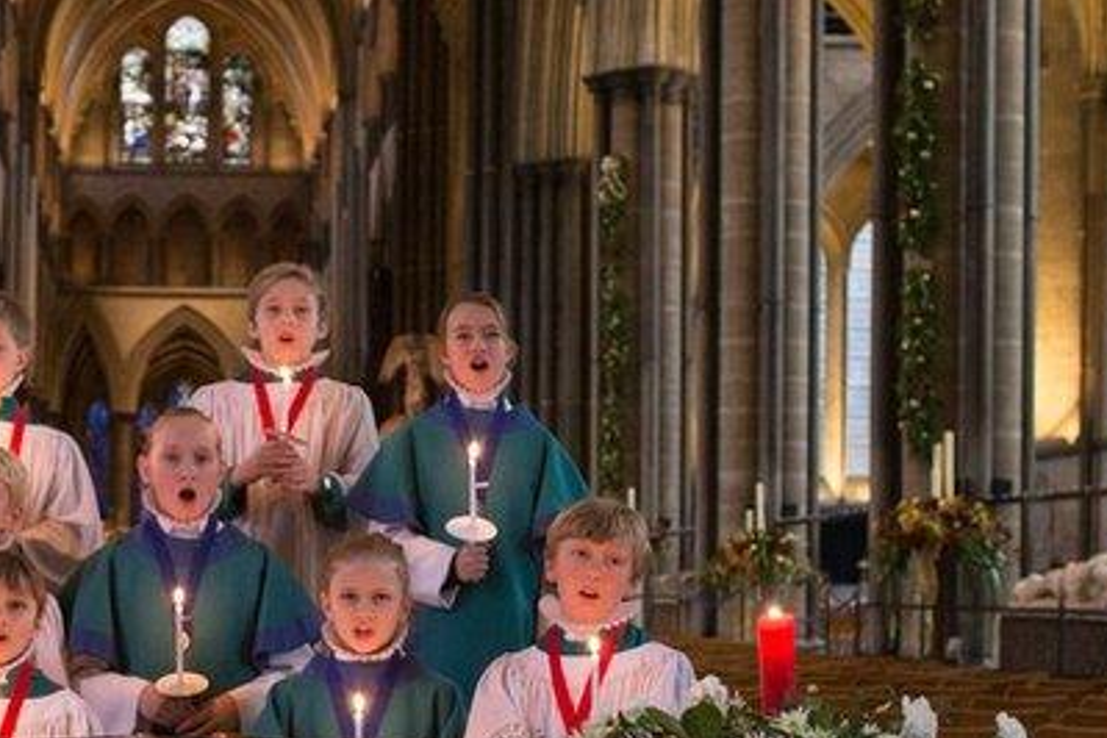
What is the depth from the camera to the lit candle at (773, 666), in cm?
377.0
